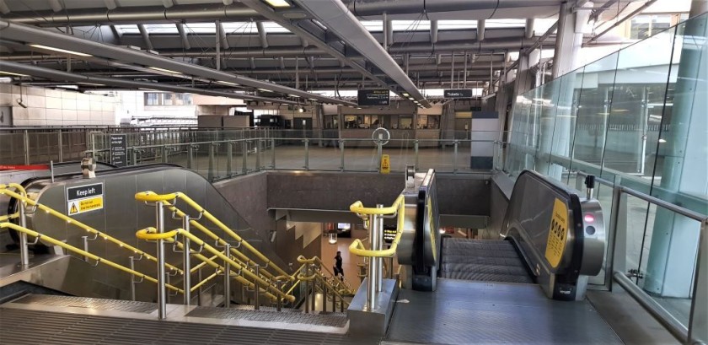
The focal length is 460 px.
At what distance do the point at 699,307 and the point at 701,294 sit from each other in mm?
85

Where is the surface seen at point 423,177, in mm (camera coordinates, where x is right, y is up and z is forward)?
(971, -71, 6453)

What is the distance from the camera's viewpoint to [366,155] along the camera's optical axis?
1512 centimetres

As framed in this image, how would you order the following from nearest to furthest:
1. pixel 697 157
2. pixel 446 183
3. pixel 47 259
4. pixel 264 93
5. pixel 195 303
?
pixel 697 157, pixel 47 259, pixel 195 303, pixel 446 183, pixel 264 93

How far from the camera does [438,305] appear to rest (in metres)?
3.85

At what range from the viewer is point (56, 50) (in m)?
7.89

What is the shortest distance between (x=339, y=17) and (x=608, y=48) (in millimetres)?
15565

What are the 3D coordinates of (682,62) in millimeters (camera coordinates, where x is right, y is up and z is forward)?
(2848, 951, 4008)

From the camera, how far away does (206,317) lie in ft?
11.5

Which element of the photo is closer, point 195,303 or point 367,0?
point 195,303

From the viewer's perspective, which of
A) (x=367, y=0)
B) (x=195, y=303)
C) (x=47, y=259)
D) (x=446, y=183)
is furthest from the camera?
(x=446, y=183)

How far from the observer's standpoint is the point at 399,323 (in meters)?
3.38

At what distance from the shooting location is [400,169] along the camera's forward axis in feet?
48.3

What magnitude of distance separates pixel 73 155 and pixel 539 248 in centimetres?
1336

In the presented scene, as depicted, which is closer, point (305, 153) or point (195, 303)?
point (195, 303)

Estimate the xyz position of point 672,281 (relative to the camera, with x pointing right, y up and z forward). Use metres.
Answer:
(2.59, -0.88, 3.75)

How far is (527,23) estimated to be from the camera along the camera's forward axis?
43.7 feet

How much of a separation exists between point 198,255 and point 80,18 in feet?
22.5

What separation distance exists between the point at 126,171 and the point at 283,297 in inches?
136

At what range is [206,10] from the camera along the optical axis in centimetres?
905

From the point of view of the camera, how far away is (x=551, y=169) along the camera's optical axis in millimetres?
8617

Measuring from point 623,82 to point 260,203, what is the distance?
10.9 metres

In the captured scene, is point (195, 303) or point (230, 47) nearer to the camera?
point (195, 303)
